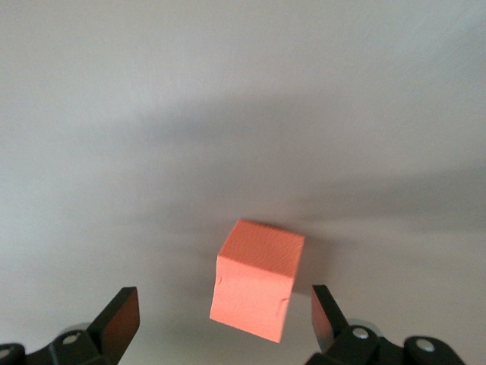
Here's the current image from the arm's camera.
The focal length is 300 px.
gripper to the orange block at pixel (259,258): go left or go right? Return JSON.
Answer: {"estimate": "right"}
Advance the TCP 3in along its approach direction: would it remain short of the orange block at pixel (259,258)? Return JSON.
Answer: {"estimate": false}
